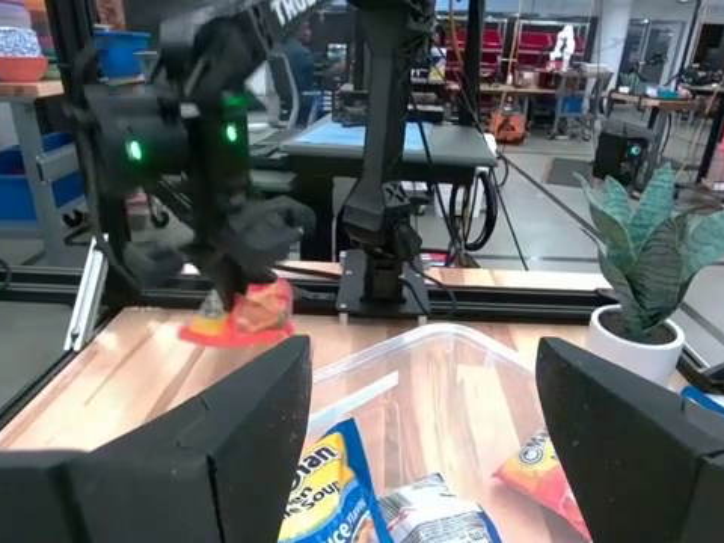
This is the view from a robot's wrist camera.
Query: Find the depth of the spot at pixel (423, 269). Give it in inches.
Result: 30.7
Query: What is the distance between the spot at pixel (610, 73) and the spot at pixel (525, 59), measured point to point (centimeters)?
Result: 88.1
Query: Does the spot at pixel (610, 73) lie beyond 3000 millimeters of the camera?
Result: Yes
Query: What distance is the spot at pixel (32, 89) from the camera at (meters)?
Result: 2.138
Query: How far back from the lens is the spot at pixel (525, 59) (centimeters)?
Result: 523.7
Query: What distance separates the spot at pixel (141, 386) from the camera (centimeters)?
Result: 54.9
